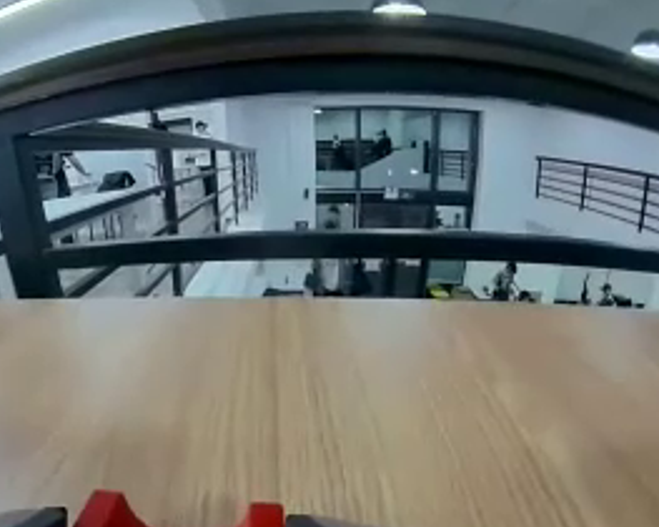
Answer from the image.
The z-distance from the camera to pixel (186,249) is 441 millimeters.
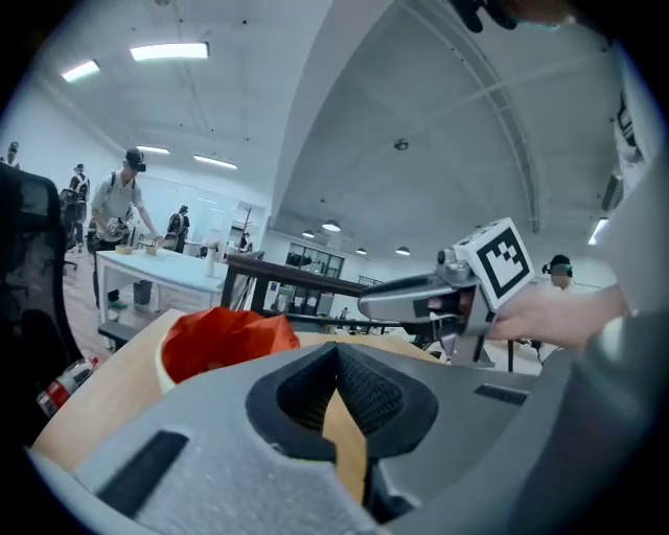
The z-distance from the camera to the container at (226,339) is 198 millimeters.
